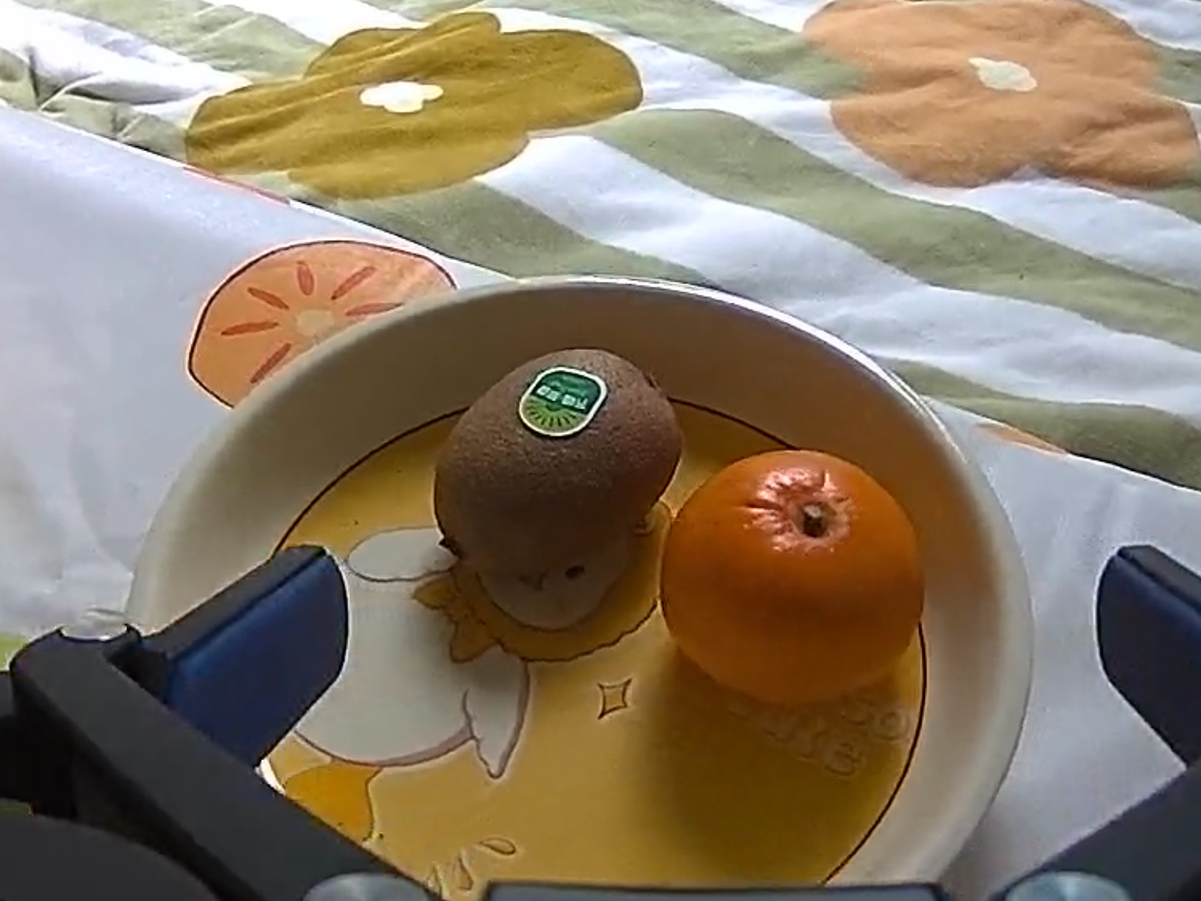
Query: Moving the center of a region of interest from the brown kiwi over to the orange seen at column 792, row 574, is the horizontal move to the right or left?
Result: Right
Query: For someone facing the lens head-on, which arm, left or right, could reach the cream bowl seen at column 993, row 558 without crossing their body?
Result: Left
Query: To place a cup beside the orange seen at column 792, row 574 on the side away from the brown kiwi, should it go left or right of the orange seen at column 792, row 574 in the image?
Result: Right
Query: Which way should the camera pan to bring the cream bowl seen at column 993, row 558 to the middle of the frame: left or right?
Result: Right
